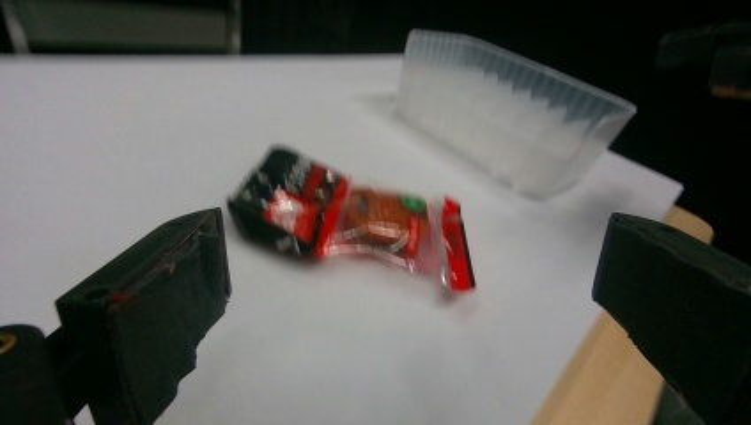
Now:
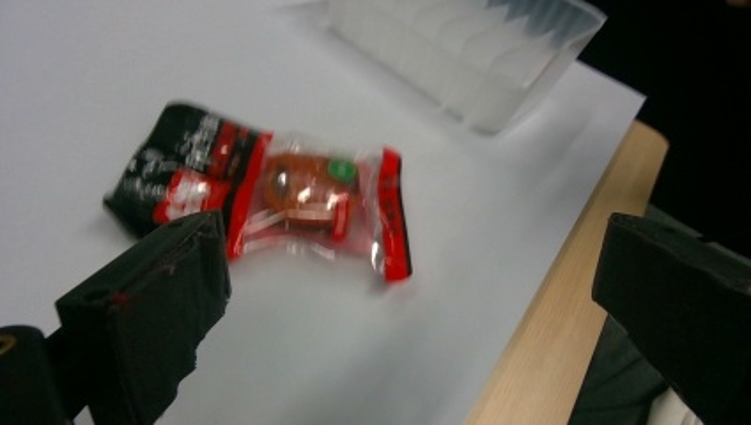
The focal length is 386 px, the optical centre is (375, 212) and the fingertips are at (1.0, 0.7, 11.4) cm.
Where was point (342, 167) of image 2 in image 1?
[413, 201]
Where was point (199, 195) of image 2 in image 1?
[296, 211]
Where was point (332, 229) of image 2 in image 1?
[405, 244]
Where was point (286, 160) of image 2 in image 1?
[366, 191]
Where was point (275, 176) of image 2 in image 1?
[358, 201]
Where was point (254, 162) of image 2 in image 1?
[339, 192]
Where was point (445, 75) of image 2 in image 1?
[497, 146]
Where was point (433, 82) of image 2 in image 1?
[484, 154]
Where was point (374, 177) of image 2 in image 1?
[439, 214]
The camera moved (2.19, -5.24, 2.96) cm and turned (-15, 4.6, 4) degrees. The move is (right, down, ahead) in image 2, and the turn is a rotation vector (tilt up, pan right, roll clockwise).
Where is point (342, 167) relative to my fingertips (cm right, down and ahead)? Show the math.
Match in image 1: (413, 201)
Lens distortion: small
Corrected for the turn = (413, 201) rotated by (15, -4.6, -4) degrees = (378, 95)
Disparity in y = 95 − 167 = -72 px
Pixels from centre = 95 − 212 = -117 px
Depth = (focal length × move down − pixels from centre × move ahead) ÷ disparity = (386 × (-5.24) − (-117) × 2.96) ÷ (-72) = (-2022.64 − (-346.32)) ÷ (-72) = -1676.32 ÷ (-72) = 23.3 cm
Right of the camera = (x − centre x) × depth ÷ focal length = (342 − 375) × 23.3 ÷ 386 = -2.0 cm
Down from the camera = (y − centre y) × depth ÷ focal length = (167 − 212) × 23.3 ÷ 386 = -2.7 cm
Offset = (right, down, depth) − fingertips = (-2.0, -2.7, 23.3) − (1.0, 0.7, 11.4) = (-3.0, -3.4, 11.9) cm
Between the fingers? no
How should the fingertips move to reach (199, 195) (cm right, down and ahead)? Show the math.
Match in image 1: (296, 211)
Lens distortion: small
Corrected for the turn = (296, 211) rotated by (15, -4.6, -4) degrees = (256, 114)
Disparity in y = 114 − 195 = -81 px
Pixels from centre = 114 − 212 = -98 px
Depth = (focal length × move down − pixels from centre × move ahead) ÷ disparity = (386 × (-5.24) − (-98) × 2.96) ÷ (-81) = (-2022.64 − (-290.08)) ÷ (-81) = -1732.56 ÷ (-81) = 21.4 cm
Right of the camera = (x − centre x) × depth ÷ focal length = (199 − 375) × 21.4 ÷ 386 = -9.8 cm
Down from the camera = (y − centre y) × depth ÷ focal length = (195 − 212) × 21.4 ÷ 386 = -0.9 cm
Offset = (right, down, depth) − fingertips = (-9.8, -0.9, 21.4) − (1.0, 0.7, 11.4) = (-10.8, -1.6, 10.0) cm
Between the fingers? no
